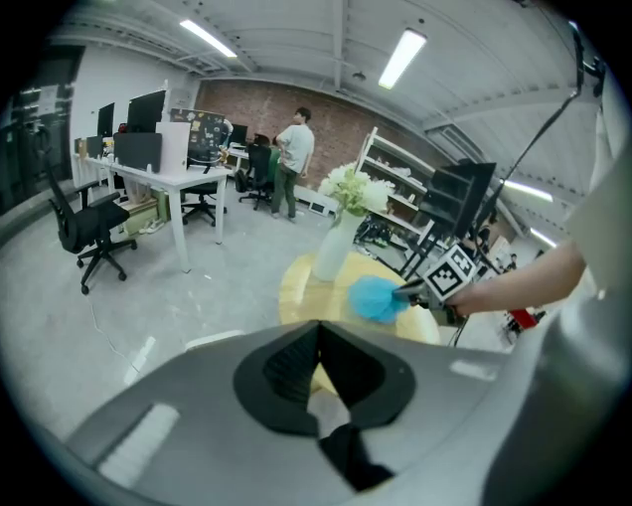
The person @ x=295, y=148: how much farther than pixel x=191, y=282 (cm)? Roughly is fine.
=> 76 cm
